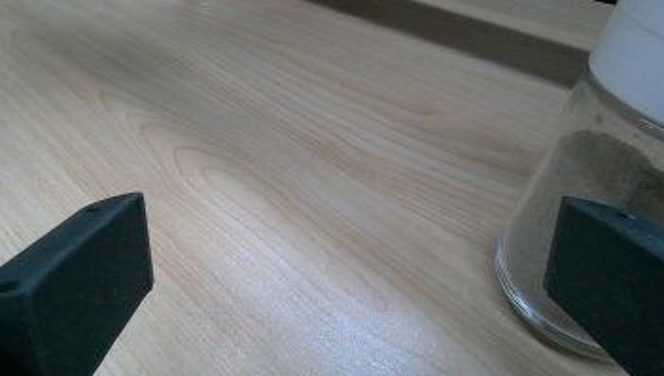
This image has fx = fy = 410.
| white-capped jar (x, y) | (629, 169) |
